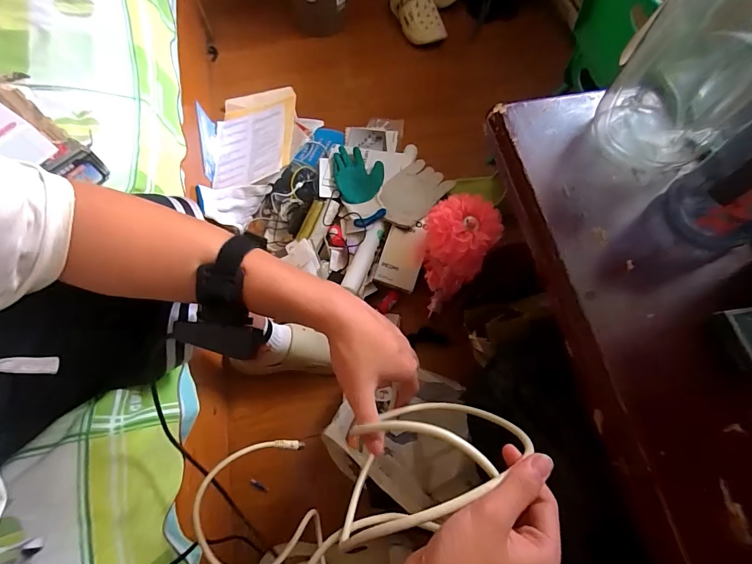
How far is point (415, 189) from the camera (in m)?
0.915
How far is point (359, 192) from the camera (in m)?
0.922
